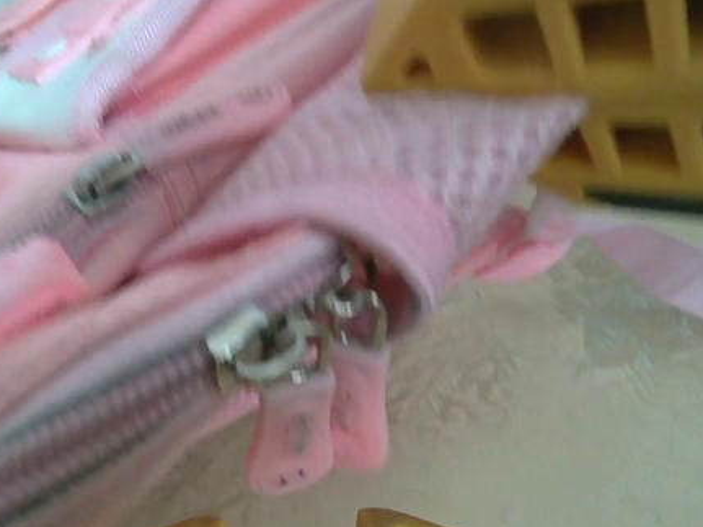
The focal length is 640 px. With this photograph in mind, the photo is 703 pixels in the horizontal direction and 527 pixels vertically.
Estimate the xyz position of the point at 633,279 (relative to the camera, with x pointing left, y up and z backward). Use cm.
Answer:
(-13.8, -0.9, -32.9)

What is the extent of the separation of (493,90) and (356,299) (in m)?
0.03

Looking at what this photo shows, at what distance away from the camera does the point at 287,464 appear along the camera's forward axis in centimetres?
8.8

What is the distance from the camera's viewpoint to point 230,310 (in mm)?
71

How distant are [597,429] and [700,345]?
75 millimetres

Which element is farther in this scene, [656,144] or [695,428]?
[695,428]

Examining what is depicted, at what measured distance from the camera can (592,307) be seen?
1.033 feet

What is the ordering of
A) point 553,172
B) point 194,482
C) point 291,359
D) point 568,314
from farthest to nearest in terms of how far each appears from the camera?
point 568,314
point 194,482
point 553,172
point 291,359

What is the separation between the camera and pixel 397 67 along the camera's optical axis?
0.292 feet

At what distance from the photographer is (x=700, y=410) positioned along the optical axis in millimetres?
281

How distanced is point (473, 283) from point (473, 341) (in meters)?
0.04

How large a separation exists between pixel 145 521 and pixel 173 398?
0.590ft

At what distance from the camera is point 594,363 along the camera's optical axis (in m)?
0.29

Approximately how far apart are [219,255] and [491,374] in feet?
0.73

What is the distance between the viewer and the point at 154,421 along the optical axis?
0.07 meters

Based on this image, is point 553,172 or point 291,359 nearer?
point 291,359

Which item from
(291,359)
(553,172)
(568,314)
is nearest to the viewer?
(291,359)

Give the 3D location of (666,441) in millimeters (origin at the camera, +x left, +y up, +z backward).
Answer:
(-128, -73, -269)

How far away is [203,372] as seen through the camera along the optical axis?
0.07 meters

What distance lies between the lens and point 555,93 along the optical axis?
8.1 cm

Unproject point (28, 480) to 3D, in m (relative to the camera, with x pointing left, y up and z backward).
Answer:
(0.037, -0.025, -0.067)

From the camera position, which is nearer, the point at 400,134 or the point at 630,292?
the point at 400,134

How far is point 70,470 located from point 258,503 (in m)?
0.18
